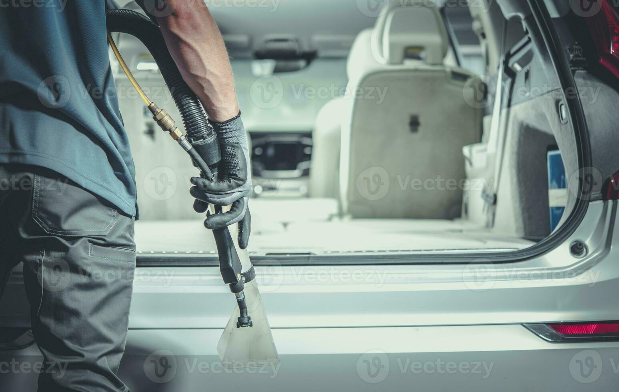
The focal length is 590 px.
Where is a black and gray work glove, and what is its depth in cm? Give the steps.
Pixel: (228, 181)
Edges: (231, 118), (239, 246)
Apparent size = √((239 − 231)² + (246 − 118)²) = 128 px
Actual size ≈ 21.0 cm
Depth = focal length × actual size ÷ apparent size = 590 × 21.0 ÷ 128 = 96.8 cm
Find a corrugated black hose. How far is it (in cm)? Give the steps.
Pixel: (173, 83)
Edges: (125, 10), (216, 173)
Apparent size = √((216 − 125)² + (173 − 10)²) = 187 px
Actual size ≈ 30.6 cm
Depth = focal length × actual size ÷ apparent size = 590 × 30.6 ÷ 187 = 96.5 cm
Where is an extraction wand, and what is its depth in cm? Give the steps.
Pixel: (208, 165)
Edges: (133, 12), (262, 363)
Apparent size = √((262 − 133)² + (363 − 12)²) = 374 px
Actual size ≈ 62.6 cm
Depth = focal length × actual size ÷ apparent size = 590 × 62.6 ÷ 374 = 98.8 cm
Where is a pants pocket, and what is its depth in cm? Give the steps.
Pixel: (69, 208)
Edges: (32, 193), (113, 226)
Apparent size = √((113 − 32)² + (226 − 193)²) = 87 px
Actual size ≈ 12.9 cm
Depth = focal length × actual size ÷ apparent size = 590 × 12.9 ÷ 87 = 87.5 cm
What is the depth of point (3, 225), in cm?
89.1
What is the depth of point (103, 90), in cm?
92.9
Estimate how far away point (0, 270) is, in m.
0.904
